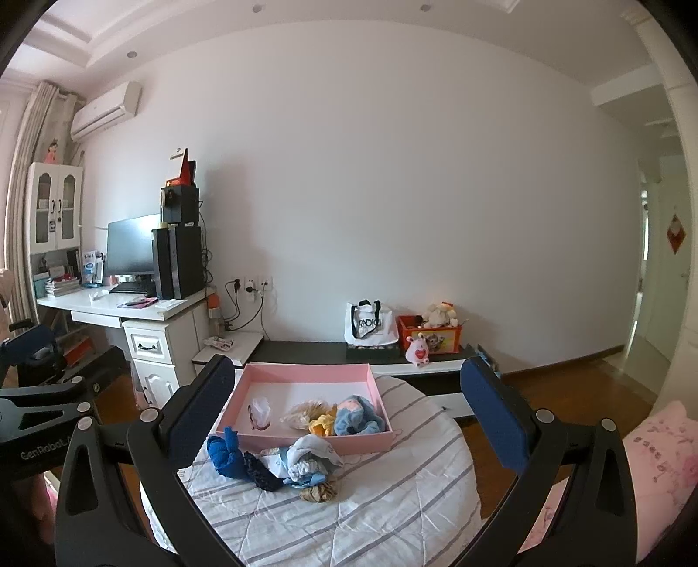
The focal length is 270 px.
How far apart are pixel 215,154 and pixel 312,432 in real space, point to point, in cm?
Roughly 158.4 centimeters.
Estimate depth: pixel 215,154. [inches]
Somewhere near 53.6 inches.
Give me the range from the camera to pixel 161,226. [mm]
Maybe 1122 millimeters.
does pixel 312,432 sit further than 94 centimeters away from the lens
No
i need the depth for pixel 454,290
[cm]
Pixel 454,290 sits about 151.7 centimeters away.
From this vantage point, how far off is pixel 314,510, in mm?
About 255 millimeters.
